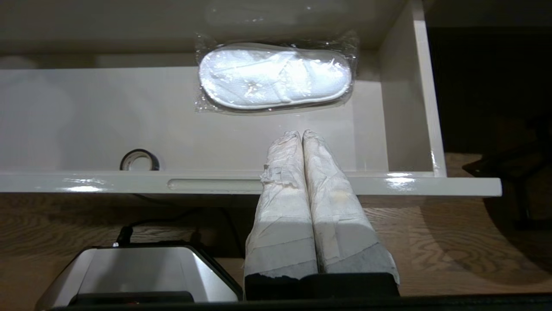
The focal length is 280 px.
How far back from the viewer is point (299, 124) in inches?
20.30

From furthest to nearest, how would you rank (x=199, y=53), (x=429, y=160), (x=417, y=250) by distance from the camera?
1. (x=417, y=250)
2. (x=199, y=53)
3. (x=429, y=160)

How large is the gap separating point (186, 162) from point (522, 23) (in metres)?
0.737

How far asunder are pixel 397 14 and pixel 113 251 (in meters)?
0.708

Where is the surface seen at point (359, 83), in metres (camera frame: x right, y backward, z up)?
(0.150, -0.534, 0.137)

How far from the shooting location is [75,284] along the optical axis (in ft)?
1.904

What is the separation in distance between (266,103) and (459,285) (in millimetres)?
779

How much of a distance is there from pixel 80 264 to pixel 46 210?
44.3cm

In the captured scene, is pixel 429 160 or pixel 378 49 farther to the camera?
pixel 378 49

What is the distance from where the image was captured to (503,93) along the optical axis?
0.945 metres

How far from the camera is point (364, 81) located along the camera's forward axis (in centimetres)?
53.5

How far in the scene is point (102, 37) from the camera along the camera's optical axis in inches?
19.99

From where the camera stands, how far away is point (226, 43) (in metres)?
0.520

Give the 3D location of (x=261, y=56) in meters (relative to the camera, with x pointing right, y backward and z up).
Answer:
(-0.032, -0.505, 0.178)

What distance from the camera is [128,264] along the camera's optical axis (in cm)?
58.7

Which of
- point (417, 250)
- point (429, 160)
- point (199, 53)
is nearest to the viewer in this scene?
point (429, 160)

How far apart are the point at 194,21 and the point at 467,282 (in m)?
0.969

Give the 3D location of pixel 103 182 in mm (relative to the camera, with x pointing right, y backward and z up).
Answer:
(-183, -288, -27)

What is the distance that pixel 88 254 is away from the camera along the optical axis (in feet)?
1.954

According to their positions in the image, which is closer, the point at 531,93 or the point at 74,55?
the point at 74,55

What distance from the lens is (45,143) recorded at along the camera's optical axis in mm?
510

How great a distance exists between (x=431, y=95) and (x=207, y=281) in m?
0.531

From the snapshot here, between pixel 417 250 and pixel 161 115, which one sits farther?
pixel 417 250
